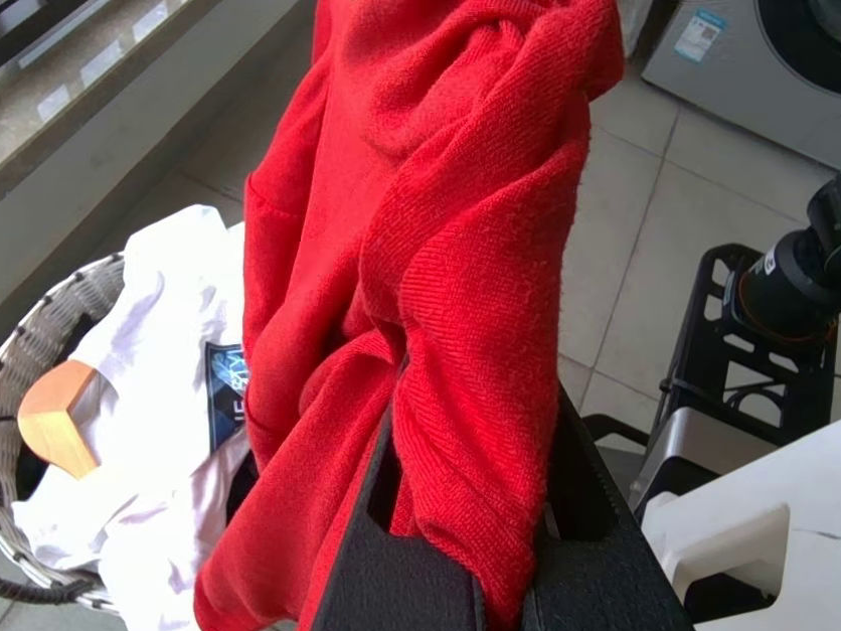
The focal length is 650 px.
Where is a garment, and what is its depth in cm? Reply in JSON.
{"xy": [129, 521], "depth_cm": 57.5}
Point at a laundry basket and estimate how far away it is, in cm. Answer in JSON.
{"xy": [85, 295], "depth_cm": 69.2}
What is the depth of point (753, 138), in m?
1.554
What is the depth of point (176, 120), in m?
1.141
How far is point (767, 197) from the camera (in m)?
1.460
